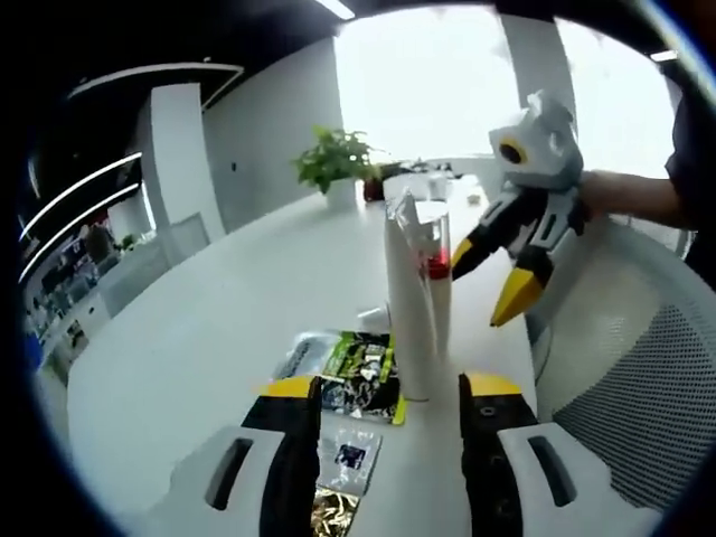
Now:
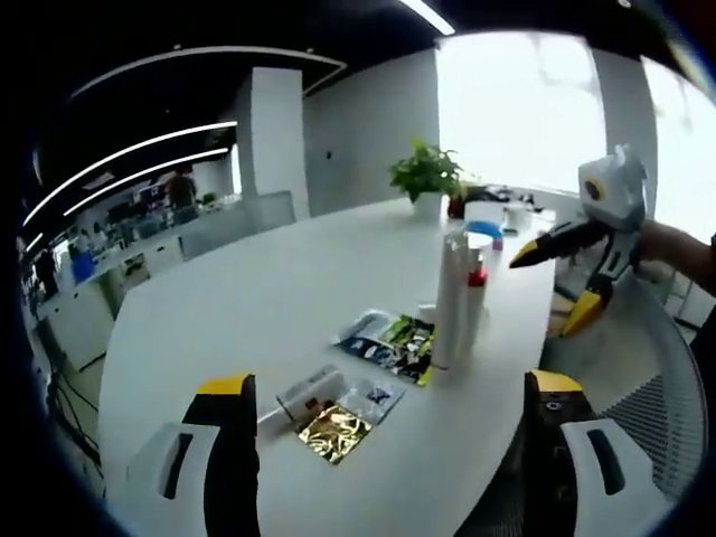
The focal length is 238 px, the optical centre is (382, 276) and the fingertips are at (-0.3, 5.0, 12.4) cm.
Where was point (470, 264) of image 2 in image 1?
[425, 245]
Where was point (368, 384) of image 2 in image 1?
[330, 441]
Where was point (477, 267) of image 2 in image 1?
[435, 249]
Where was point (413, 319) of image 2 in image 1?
[357, 334]
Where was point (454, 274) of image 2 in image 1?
[409, 262]
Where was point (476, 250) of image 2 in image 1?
[428, 224]
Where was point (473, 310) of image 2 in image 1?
[441, 311]
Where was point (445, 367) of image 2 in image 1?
[425, 399]
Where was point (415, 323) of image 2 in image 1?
[362, 339]
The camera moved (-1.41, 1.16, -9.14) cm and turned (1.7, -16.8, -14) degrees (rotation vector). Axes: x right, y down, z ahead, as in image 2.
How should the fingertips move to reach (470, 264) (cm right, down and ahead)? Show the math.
Match in image 1: (425, 245)
Lens distortion: too large to triangulate
Depth by eye ≈ 23.6 cm
Right of the camera ≈ 9.1 cm
Down from the camera ≈ -1.2 cm
Offset = (right, down, depth) − fingertips = (9.1, -1.2, 23.6) − (-0.3, 5.0, 12.4) = (9.4, -6.2, 11.2) cm
If I closed now, would that point be between the fingertips? no
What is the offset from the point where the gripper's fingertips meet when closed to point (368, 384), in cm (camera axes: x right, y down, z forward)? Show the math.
Match in image 1: (330, 441)
Lens distortion: too large to triangulate
Depth by eye ≈ 27.0 cm
Right of the camera ≈ -1.8 cm
Down from the camera ≈ 13.2 cm
Offset = (right, down, depth) − fingertips = (-1.8, 13.2, 27.0) − (-0.3, 5.0, 12.4) = (-1.5, 8.2, 14.6) cm
If I closed now, would that point be between the fingertips? no
